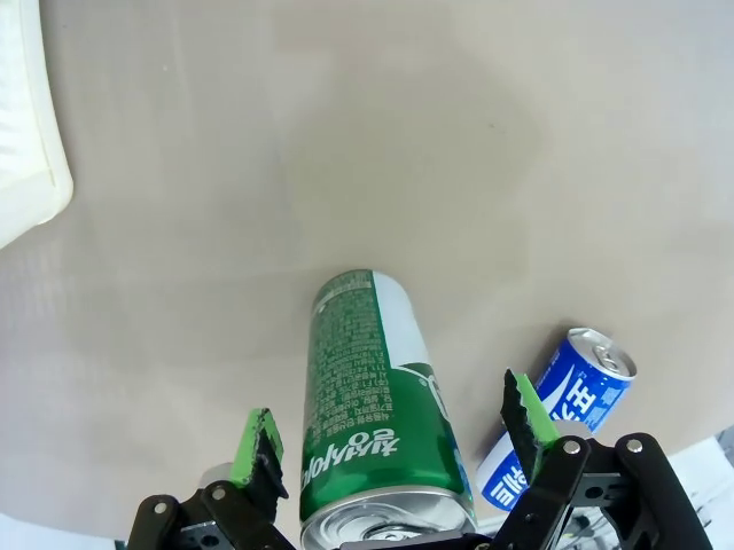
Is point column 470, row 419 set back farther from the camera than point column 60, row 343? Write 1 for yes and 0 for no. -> 1
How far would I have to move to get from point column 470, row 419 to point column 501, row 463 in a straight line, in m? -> 0.04 m.
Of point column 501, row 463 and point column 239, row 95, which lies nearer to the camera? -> Point column 239, row 95.
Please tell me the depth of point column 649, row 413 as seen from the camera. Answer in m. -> 0.30 m.
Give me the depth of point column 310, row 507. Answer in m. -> 0.10 m.
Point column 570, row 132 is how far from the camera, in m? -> 0.18 m.
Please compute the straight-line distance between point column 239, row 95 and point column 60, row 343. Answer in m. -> 0.19 m.
